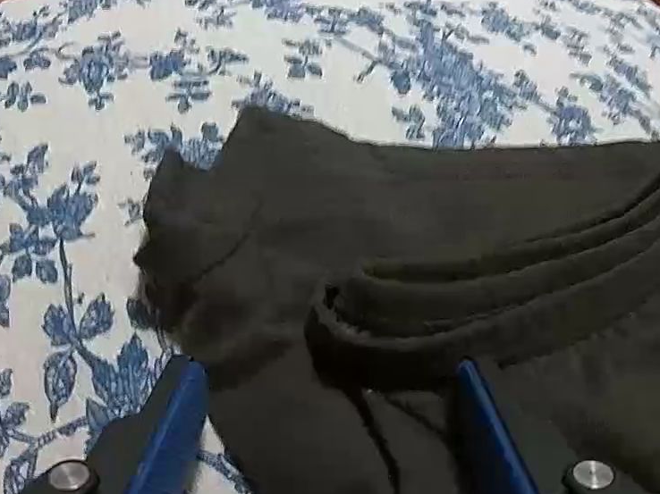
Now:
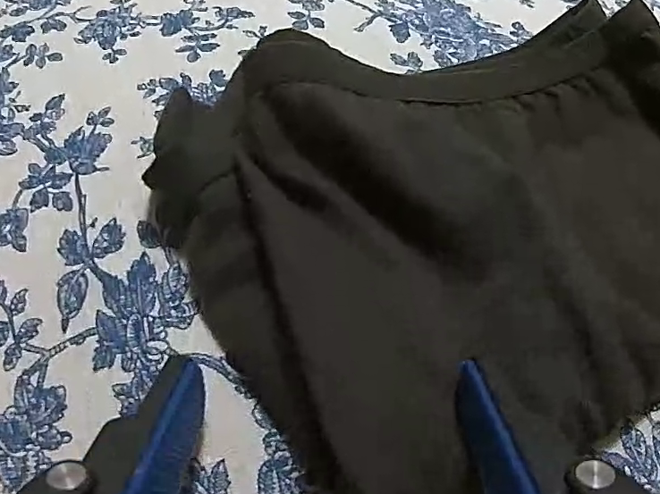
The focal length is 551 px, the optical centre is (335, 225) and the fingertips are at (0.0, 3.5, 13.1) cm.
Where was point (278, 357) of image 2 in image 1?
[280, 458]
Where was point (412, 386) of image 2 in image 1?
[416, 474]
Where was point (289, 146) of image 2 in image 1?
[290, 228]
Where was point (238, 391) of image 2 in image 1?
[238, 490]
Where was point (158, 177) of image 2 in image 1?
[150, 258]
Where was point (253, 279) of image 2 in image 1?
[252, 372]
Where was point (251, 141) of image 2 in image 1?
[249, 221]
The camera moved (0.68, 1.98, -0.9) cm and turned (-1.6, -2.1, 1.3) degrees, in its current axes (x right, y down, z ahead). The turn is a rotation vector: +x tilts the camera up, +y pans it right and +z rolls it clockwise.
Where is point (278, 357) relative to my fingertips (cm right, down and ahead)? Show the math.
In image 1: (280, 458)
Lens distortion: too large to triangulate
Depth ≈ 12.9 cm
Right of the camera = (x − centre x) × depth ÷ focal length = (278 − 335) × 12.9 ÷ 551 = -1.3 cm
Down from the camera = (y − centre y) × depth ÷ focal length = (357 − 225) × 12.9 ÷ 551 = 3.1 cm
Offset = (right, down, depth) − fingertips = (-1.3, 3.1, 12.9) − (0.0, 3.5, 13.1) = (-1.3, -0.4, -0.2) cm
Between the fingers? yes
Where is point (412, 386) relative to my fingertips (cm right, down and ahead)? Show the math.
In image 1: (416, 474)
Lens distortion: too large to triangulate
Depth ≈ 11.7 cm
Right of the camera ≈ 1.7 cm
Down from the camera ≈ 3.6 cm
Offset = (right, down, depth) − fingertips = (1.7, 3.6, 11.7) − (0.0, 3.5, 13.1) = (1.7, 0.1, -1.4) cm
Between the fingers? yes
